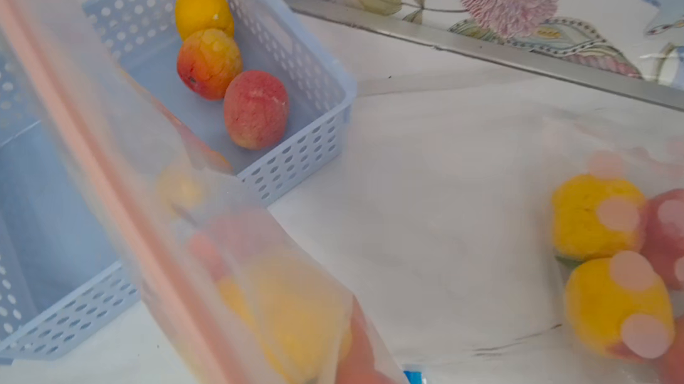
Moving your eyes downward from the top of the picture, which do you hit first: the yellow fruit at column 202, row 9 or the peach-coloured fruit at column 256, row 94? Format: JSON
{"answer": "the yellow fruit"}

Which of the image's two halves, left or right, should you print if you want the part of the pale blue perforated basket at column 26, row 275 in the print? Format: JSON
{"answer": "left"}

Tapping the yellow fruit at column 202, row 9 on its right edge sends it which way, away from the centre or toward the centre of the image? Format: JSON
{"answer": "away from the centre"}

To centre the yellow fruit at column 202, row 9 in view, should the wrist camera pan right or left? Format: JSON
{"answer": "left"}

